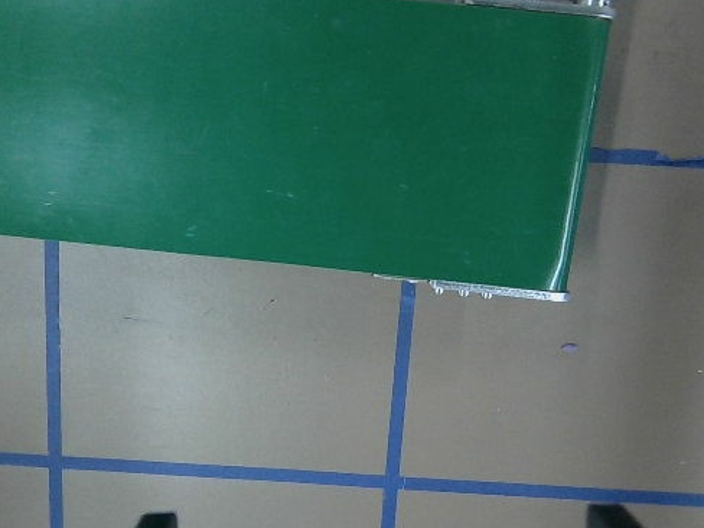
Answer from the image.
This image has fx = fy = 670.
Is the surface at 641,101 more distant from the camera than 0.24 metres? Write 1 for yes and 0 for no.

1

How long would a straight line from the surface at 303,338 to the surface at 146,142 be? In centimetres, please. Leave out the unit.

17.3

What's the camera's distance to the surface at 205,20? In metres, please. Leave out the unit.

0.360

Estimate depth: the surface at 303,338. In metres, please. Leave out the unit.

0.465

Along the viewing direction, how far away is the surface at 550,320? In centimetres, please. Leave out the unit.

46.5

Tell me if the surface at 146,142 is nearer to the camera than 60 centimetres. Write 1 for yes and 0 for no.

1

